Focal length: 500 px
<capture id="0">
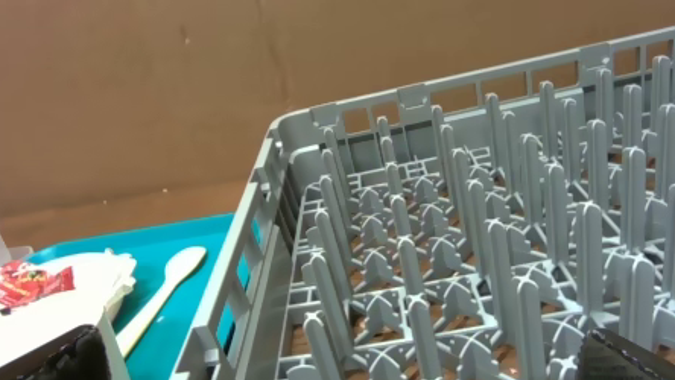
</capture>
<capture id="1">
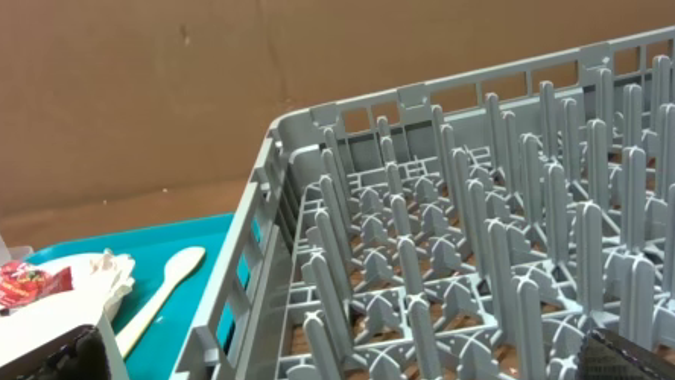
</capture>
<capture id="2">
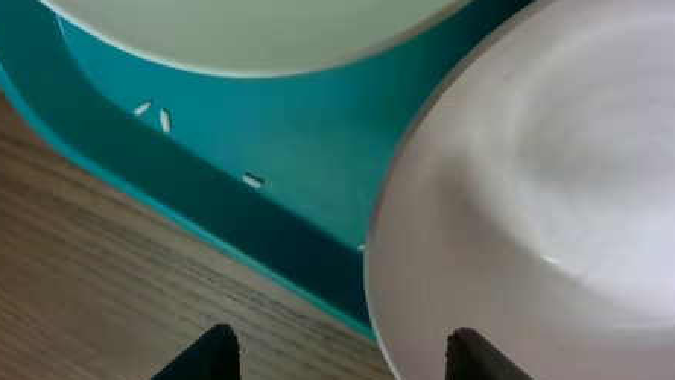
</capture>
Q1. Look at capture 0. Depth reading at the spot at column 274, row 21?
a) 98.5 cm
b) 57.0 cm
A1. b)

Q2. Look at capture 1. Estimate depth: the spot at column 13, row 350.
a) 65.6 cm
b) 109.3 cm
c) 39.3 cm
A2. c)

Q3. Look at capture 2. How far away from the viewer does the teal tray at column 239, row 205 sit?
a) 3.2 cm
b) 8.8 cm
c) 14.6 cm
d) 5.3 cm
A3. c)

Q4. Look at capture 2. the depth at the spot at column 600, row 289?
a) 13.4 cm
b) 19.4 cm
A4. a)

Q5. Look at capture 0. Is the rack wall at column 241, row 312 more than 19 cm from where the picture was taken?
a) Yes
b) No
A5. a)

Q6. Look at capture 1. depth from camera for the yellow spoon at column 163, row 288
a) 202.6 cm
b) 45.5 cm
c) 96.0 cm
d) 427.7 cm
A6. b)

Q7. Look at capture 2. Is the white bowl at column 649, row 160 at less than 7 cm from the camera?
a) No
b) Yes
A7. a)

